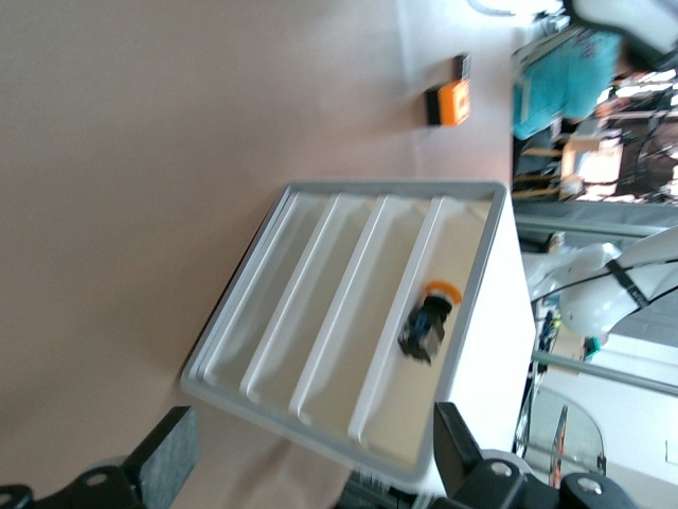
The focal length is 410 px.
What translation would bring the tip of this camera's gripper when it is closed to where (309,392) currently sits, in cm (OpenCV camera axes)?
(-2.0, 6.3, 21.9)

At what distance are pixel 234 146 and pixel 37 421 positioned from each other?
32.5cm

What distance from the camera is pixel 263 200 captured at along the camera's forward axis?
0.521 metres

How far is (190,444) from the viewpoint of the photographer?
0.147m

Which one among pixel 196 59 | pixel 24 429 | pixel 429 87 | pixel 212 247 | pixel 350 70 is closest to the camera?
pixel 24 429

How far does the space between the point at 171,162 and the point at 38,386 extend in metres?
0.231

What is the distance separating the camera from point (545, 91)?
5.888 feet

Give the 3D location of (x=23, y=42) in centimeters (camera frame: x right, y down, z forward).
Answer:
(-23.7, -16.1, 30.5)

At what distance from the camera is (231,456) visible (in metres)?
0.537

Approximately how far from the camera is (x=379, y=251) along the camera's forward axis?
444 millimetres

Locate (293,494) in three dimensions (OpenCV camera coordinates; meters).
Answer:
(-0.079, 0.383, 0.664)

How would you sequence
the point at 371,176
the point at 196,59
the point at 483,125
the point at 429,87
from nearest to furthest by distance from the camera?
1. the point at 196,59
2. the point at 371,176
3. the point at 429,87
4. the point at 483,125

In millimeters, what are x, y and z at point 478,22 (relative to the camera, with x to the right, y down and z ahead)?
(349, -606, 1045)

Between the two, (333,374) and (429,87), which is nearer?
(333,374)

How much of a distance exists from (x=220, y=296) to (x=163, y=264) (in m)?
0.089

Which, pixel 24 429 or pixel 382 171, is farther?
pixel 382 171

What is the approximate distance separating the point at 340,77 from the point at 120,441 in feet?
1.792

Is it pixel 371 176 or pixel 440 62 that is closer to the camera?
pixel 371 176

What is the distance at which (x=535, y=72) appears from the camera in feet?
5.943

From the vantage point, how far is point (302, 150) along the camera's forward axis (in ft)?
1.864

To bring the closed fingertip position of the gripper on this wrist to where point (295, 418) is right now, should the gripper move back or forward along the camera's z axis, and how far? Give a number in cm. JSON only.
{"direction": "forward", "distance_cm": 21.0}

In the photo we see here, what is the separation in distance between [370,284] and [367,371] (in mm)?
93

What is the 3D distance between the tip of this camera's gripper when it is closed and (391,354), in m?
0.214

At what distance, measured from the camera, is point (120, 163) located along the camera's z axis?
37.2 cm

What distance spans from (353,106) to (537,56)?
164.4 cm

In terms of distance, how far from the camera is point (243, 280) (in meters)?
0.493

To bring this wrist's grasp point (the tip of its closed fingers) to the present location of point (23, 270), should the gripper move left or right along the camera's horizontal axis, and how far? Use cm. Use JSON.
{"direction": "left", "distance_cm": 24.2}
